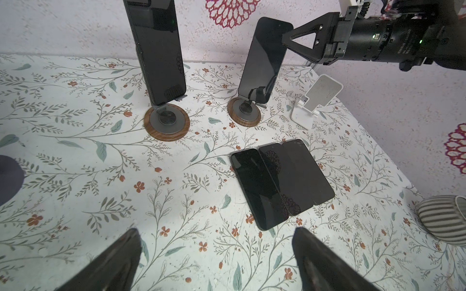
(1) For a person standing where the camera is and facing the same way, which hand, left or right, is nearer to the slim black phone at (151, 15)?
Solution: Left.
(2) To hold on to the slim black phone for as long as possible while panning, which way should the camera go, right or left?
Solution: Left.
